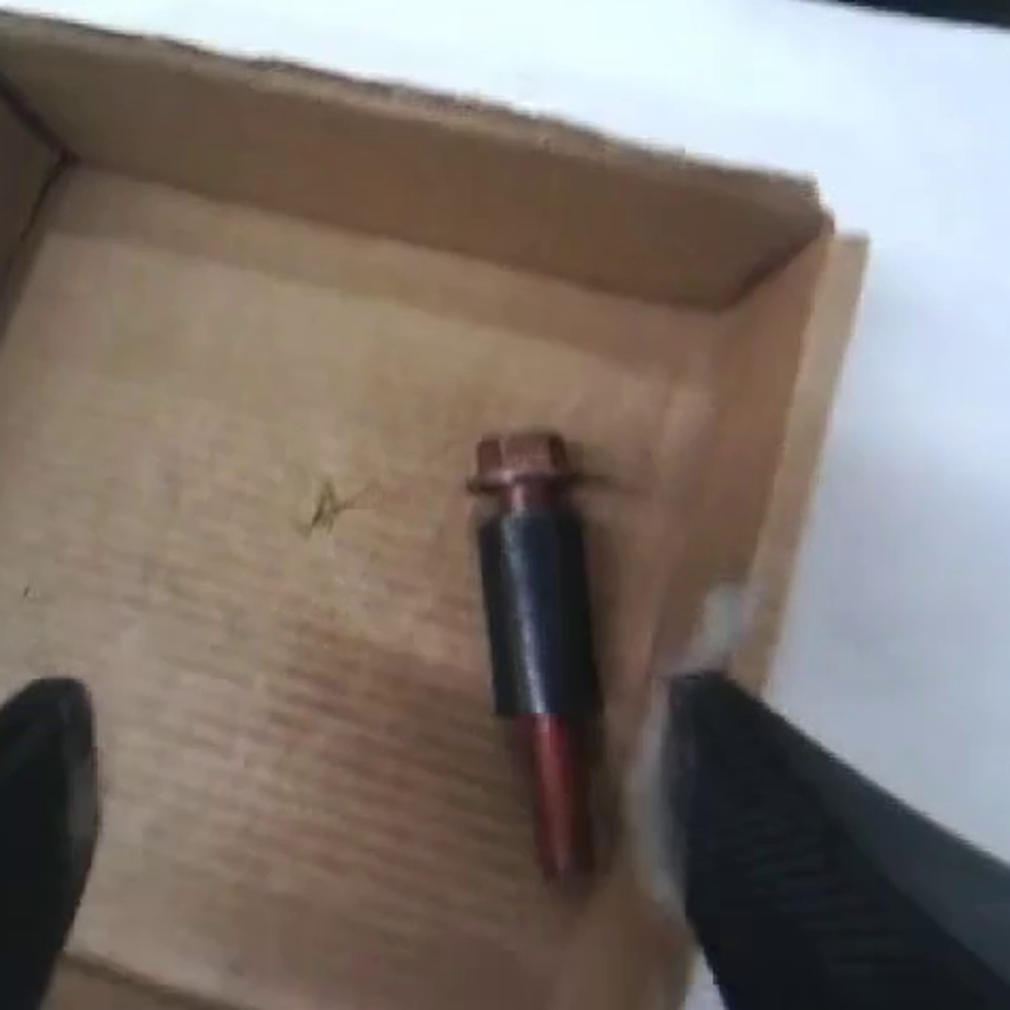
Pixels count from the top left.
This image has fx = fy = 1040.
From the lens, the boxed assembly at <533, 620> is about 0.168 m away.
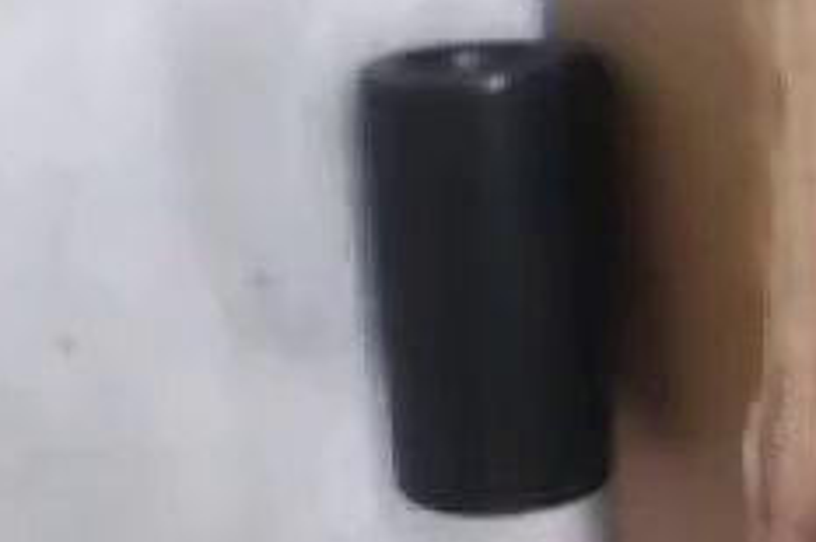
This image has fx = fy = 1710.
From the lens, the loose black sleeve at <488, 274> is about 0.132 m away.
